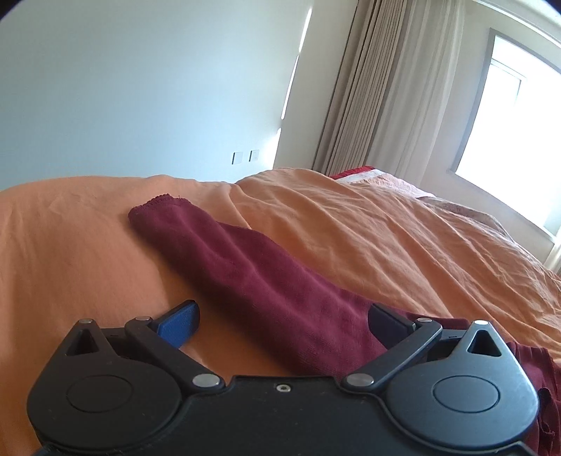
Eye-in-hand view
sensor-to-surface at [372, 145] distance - 2.33 m
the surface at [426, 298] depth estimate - 0.26 m
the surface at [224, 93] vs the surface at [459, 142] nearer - The surface at [224, 93]
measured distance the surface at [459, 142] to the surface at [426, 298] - 2.44 m
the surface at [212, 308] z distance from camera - 0.15 m
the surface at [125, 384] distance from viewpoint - 0.05 m
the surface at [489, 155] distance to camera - 1.90 m
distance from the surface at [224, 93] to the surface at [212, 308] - 1.53 m
